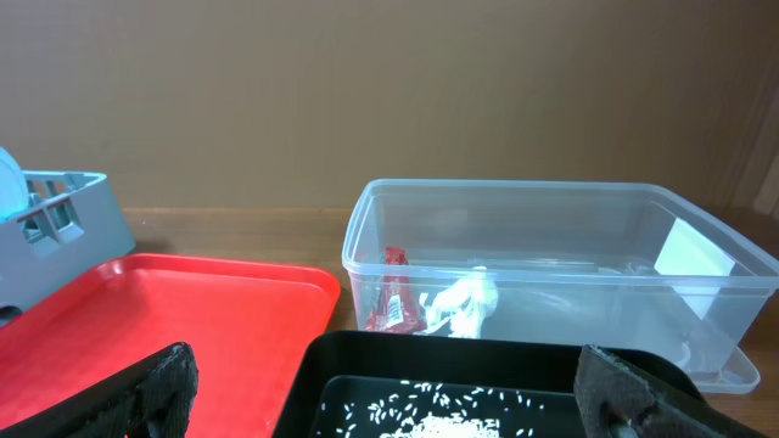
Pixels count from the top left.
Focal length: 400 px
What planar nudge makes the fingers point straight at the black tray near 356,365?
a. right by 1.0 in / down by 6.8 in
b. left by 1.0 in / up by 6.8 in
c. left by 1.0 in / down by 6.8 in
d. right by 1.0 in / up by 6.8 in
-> c. left by 1.0 in / down by 6.8 in
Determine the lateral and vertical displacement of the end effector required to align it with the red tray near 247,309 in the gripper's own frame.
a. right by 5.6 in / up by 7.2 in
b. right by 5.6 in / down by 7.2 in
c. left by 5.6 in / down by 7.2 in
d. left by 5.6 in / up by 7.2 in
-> c. left by 5.6 in / down by 7.2 in
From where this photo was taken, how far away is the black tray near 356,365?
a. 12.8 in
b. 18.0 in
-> a. 12.8 in
